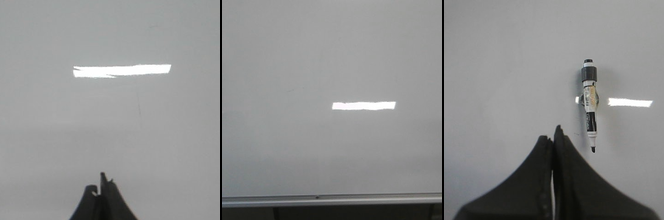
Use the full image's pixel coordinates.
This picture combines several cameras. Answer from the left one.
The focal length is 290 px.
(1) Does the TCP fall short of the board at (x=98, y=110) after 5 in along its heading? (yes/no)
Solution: Yes.
